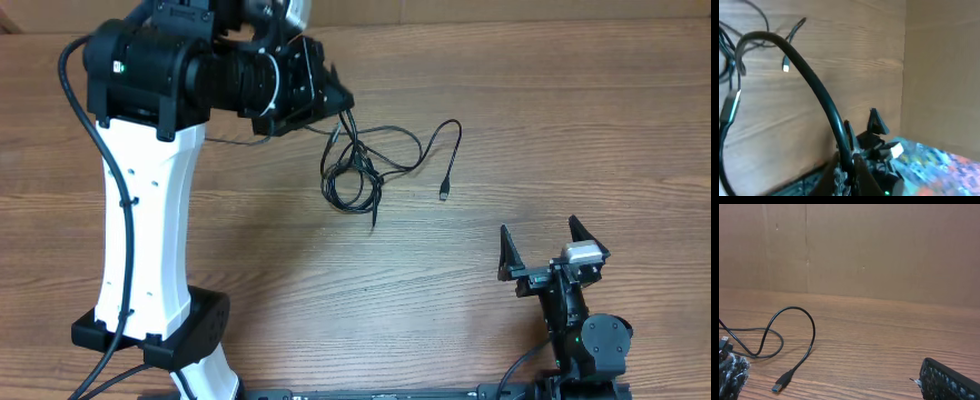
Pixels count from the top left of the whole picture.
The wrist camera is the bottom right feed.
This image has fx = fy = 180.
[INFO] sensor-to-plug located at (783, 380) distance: 29.3 centimeters
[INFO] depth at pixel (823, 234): 56.0 centimeters
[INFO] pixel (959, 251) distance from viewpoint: 56.3 centimeters
